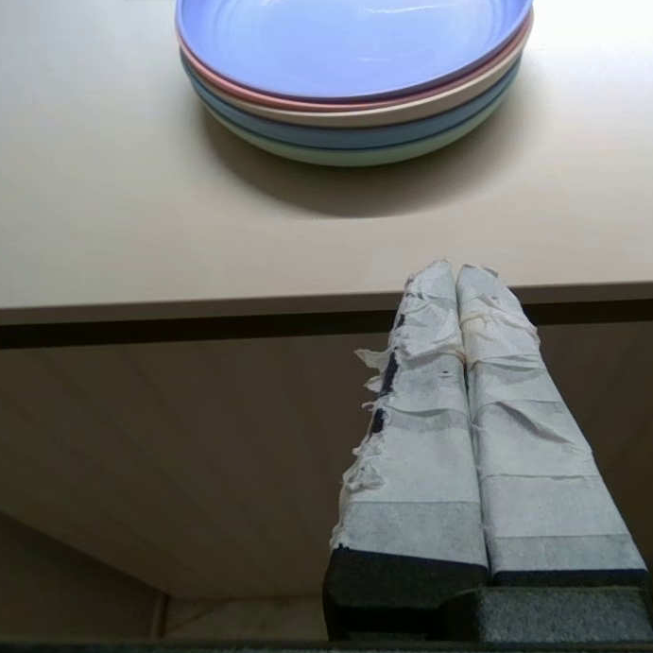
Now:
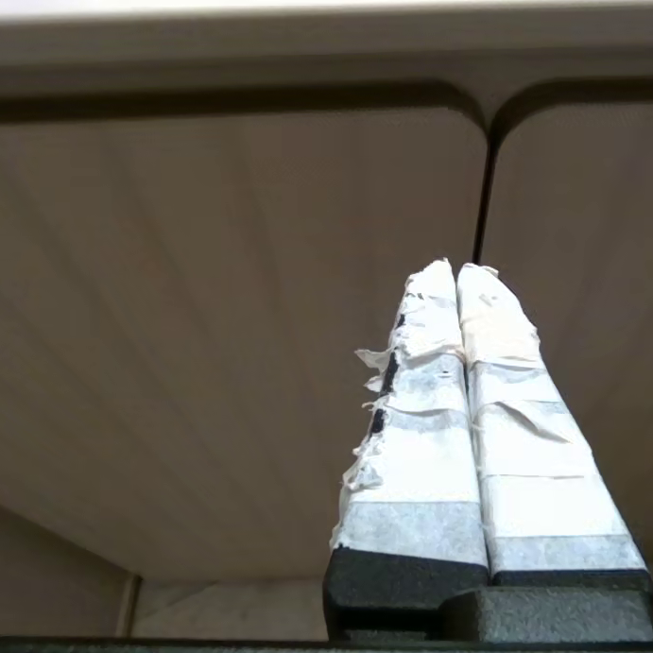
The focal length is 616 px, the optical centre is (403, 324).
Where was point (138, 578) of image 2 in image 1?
[166, 596]
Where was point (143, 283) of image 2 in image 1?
[211, 414]
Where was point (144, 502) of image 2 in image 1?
[184, 540]
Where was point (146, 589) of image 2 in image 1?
[174, 605]
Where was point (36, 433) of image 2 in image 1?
[107, 497]
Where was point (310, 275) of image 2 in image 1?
[333, 408]
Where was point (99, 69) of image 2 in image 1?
[203, 315]
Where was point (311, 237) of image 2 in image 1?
[335, 389]
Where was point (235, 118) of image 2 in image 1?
[289, 338]
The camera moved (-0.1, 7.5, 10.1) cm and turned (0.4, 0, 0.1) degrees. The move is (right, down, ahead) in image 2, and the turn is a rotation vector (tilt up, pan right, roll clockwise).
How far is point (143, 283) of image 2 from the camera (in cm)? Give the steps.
Same point in image 1: (211, 414)
Lens distortion: small
Corrected for the turn = (211, 414) rotated by (-0.4, 0, -0.1) degrees = (211, 419)
Parallax in y = 419 - 283 = 136 px
Pixels from centre = 419 - 324 = 95 px
Depth = (focal length * move down - pixels from centre * move ahead) / parallax = (616 * 7.5 - 95 * 10.1) / 136 = (4620 - 959.5) / 136 = 3660.5 / 136 = 26.9 cm
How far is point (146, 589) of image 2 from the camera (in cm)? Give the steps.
Same point in image 1: (174, 605)
Lens distortion: small
Corrected for the turn = (174, 605) rotated by (-0.4, 0, -0.1) degrees = (174, 611)
Parallax in x = 174 - 146 = 28 px
Pixels from centre = 174 - 403 = -229 px
Depth = (focal length * move right - pixels from centre * move ahead) / parallax = (616 * (-0.1) - (-229) * 10.1) / 28 = (-61.6 - (-2312.9)) / 28 = 2251.3 / 28 = 80.4 cm
